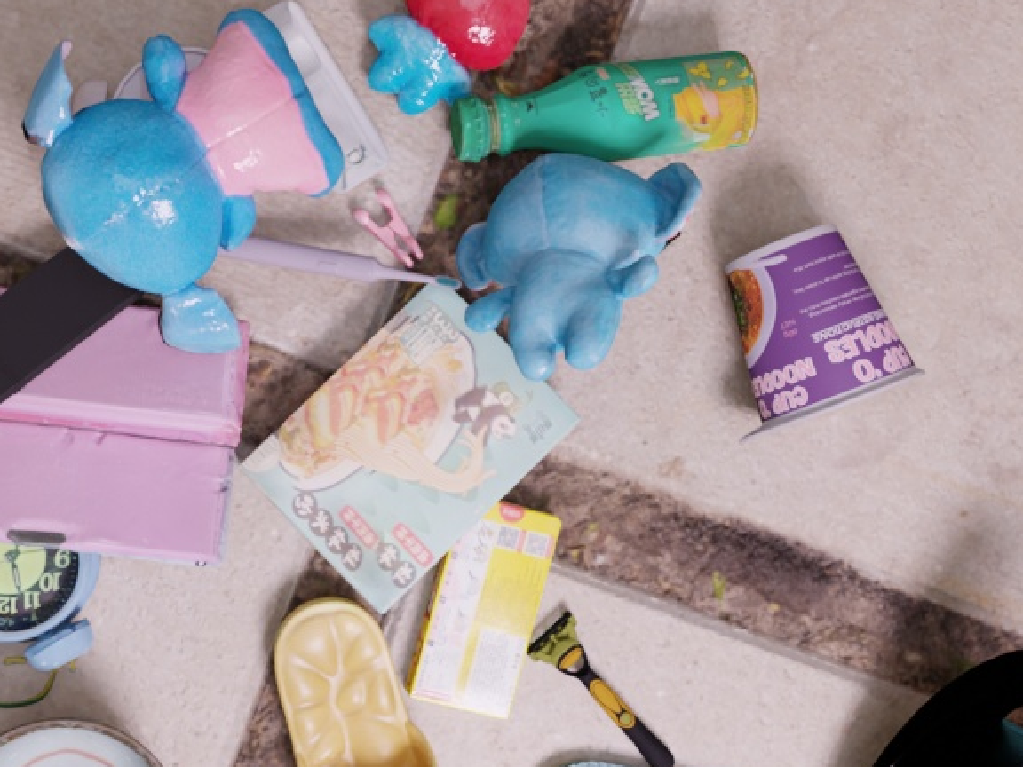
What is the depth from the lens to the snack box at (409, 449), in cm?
112.9
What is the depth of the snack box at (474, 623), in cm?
116.6
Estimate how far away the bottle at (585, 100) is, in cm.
113.4
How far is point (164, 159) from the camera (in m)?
0.983
